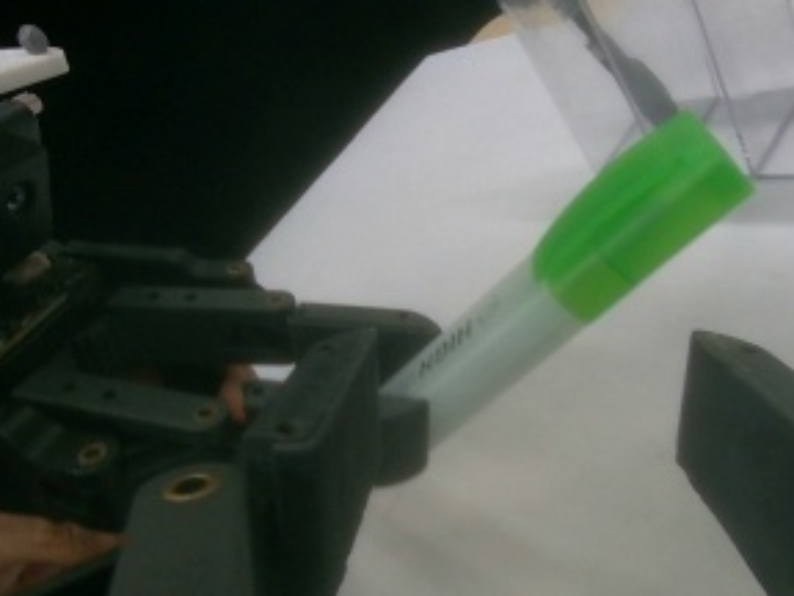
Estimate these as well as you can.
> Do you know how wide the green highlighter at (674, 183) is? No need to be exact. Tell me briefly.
roughly 2 cm
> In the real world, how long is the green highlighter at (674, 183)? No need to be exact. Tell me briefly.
8 cm end to end.
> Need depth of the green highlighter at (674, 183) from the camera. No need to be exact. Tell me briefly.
About 11 cm from the camera.
